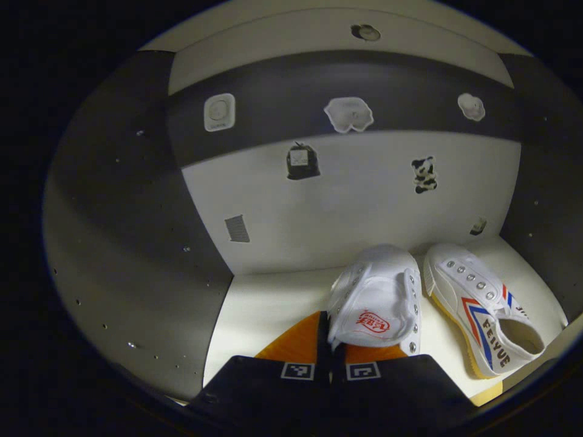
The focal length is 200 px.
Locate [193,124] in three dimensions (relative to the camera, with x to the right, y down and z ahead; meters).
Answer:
(-0.115, -0.115, 0.172)

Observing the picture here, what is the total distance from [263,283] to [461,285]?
0.256m

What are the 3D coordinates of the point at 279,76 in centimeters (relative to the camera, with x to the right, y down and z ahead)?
(-2.1, -15.8, 14.2)

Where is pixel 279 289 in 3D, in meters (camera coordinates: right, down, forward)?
(-0.021, 0.111, 0.252)

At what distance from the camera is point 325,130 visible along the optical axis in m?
0.168

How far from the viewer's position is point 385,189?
188mm

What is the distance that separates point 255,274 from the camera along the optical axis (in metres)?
0.288

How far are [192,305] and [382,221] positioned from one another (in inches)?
9.86

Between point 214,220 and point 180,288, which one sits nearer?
point 180,288

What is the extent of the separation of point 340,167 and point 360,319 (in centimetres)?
15.5

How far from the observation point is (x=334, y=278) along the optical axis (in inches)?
9.79

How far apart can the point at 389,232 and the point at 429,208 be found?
6.1 centimetres

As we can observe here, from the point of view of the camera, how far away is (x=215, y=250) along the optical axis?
0.263 m

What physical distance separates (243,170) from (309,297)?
0.189 metres

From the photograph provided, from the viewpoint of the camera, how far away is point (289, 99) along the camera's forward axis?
155 mm

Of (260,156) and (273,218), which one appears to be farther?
(273,218)

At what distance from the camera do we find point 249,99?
0.517 feet

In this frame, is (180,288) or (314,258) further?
(314,258)

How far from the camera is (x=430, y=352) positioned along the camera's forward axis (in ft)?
0.360

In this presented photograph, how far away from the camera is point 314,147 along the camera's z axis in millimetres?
177

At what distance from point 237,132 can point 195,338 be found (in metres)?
0.255
